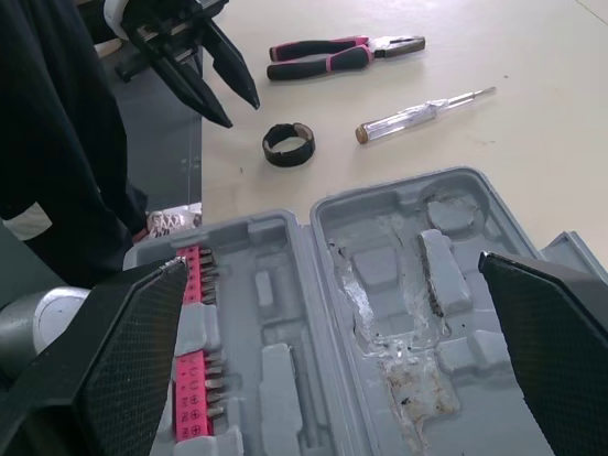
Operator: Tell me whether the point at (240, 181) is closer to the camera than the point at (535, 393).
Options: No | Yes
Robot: No
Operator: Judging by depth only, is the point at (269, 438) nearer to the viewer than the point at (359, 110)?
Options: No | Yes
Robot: Yes
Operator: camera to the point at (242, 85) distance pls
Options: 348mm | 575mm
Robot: 348mm
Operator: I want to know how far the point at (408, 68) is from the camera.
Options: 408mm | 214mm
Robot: 408mm
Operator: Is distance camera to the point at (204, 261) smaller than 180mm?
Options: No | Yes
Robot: No
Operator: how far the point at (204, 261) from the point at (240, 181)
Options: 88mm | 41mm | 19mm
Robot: 88mm
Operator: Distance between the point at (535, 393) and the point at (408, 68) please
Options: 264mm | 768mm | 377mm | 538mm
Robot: 377mm
